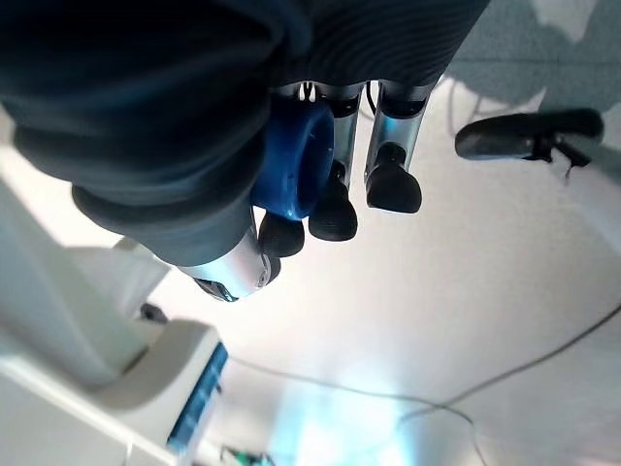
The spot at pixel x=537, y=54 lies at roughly 41.4 centimeters from the camera.
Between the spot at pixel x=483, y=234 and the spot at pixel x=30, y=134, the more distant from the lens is the spot at pixel x=483, y=234.
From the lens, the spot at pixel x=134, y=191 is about 5.8 centimeters away.
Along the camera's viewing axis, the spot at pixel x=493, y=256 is 65.0 centimeters out.
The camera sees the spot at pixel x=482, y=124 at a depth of 48.7 centimeters.
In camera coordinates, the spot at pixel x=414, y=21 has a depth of 7.8 centimeters.
